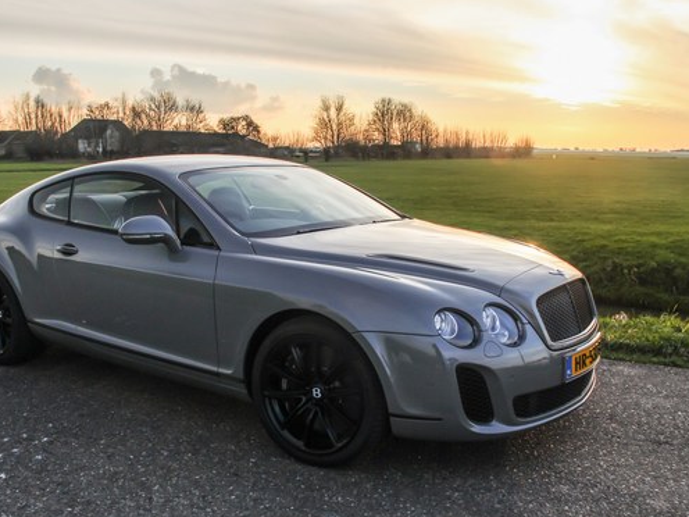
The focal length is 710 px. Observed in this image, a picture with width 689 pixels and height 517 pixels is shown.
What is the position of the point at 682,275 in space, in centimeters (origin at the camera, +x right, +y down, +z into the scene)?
(750, 38, 1559)

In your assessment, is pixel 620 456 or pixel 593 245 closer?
pixel 620 456

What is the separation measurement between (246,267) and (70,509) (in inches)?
54.5

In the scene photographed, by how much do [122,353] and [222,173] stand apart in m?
1.25

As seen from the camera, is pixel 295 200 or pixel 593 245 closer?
pixel 295 200

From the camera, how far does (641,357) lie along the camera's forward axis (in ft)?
18.1

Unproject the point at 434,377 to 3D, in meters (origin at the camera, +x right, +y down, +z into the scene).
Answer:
(0.40, 0.53, 3.14)

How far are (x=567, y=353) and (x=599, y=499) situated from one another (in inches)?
27.2

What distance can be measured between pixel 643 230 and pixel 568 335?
20.9 metres

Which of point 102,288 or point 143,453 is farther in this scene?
point 102,288

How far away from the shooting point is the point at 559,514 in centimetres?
302

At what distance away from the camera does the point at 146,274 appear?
4.09m

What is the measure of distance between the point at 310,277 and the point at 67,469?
1521mm

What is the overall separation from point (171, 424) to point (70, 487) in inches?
32.4

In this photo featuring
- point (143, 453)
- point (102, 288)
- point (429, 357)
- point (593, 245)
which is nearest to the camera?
point (429, 357)

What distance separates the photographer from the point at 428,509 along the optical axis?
309 centimetres

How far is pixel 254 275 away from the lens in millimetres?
3654

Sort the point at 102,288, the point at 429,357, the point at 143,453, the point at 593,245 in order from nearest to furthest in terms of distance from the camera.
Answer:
the point at 429,357 < the point at 143,453 < the point at 102,288 < the point at 593,245

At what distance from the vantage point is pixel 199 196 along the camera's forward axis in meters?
4.12

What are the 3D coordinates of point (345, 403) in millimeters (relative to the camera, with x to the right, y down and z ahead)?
(4, 693, 3391)

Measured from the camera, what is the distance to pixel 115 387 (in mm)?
4762

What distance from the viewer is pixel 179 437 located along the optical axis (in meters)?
3.92

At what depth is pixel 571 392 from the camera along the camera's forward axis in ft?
11.7
